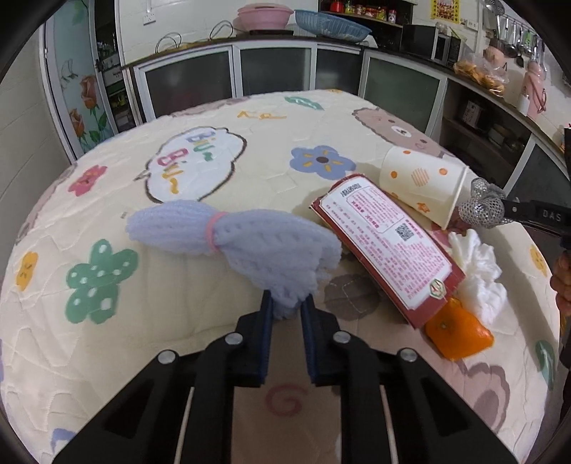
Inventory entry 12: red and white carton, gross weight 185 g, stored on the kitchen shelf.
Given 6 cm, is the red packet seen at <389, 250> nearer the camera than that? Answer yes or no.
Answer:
no
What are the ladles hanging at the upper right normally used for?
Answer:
They are normally used for stirring and serving food.
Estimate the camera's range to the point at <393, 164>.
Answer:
It's about 18.9 cm away.
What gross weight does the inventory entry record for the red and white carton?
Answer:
185 g
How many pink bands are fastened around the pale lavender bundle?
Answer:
There is one pink band around the bundle.
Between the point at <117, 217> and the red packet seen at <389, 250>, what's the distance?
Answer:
26.5 cm
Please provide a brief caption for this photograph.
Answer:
Assorted household items on a patterned cover
